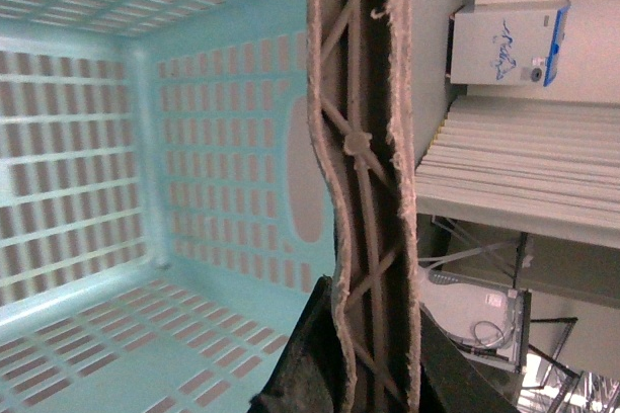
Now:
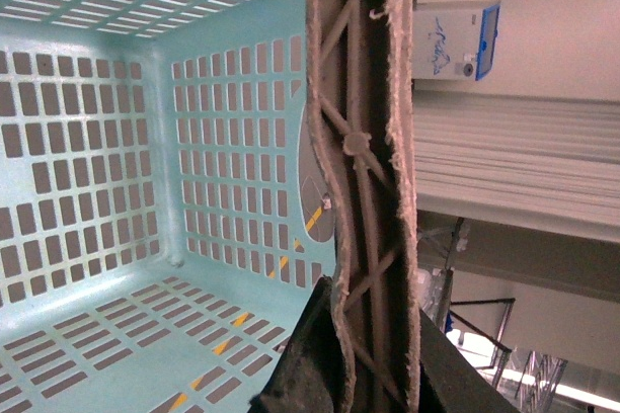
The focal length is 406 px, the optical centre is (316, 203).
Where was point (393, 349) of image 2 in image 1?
on the gripper
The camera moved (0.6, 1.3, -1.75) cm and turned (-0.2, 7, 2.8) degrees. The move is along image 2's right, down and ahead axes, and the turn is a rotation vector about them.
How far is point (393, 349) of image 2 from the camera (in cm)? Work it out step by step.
In image 1: it moves with the camera, so can't triangulate
Estimated depth ≈ 7.4 cm
